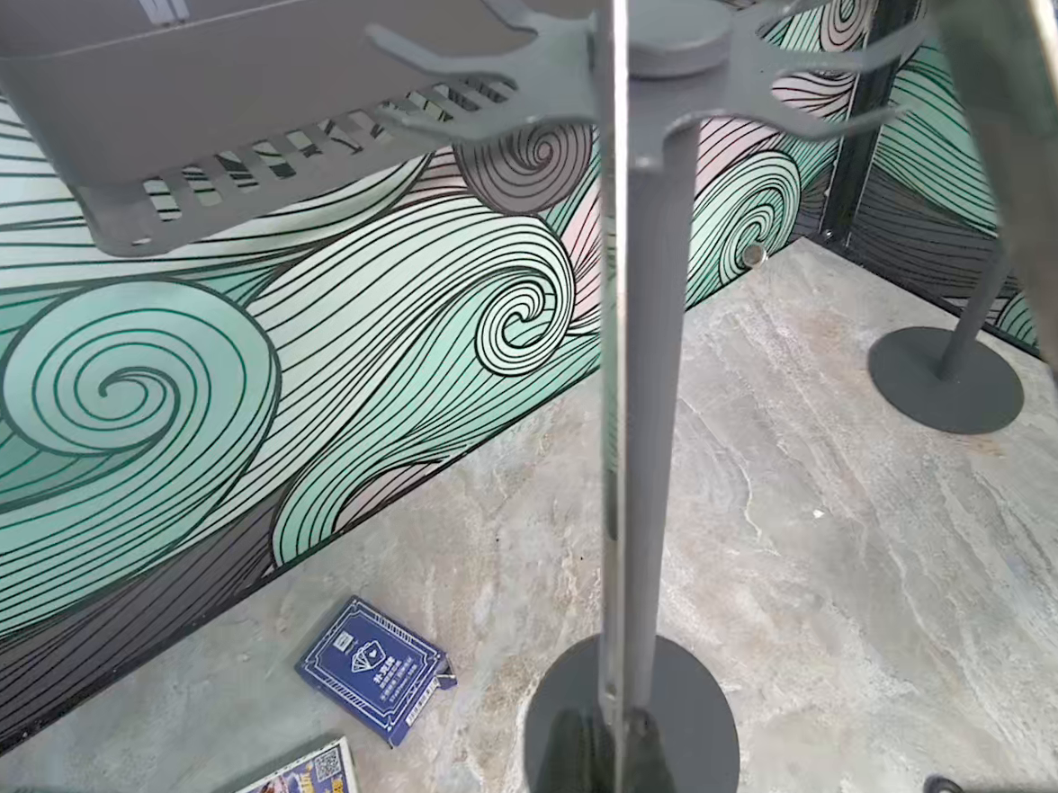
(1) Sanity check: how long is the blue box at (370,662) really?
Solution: I'd put the blue box at (370,662) at 92 millimetres.
